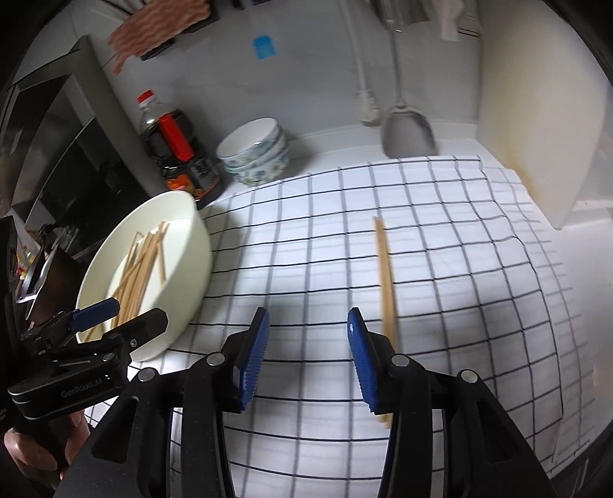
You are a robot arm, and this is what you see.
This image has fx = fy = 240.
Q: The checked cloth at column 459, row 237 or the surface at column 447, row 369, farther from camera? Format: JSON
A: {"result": "checked cloth at column 459, row 237"}
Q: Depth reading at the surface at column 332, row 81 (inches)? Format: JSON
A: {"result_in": 13}
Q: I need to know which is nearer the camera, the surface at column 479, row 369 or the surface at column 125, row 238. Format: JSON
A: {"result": "surface at column 479, row 369"}
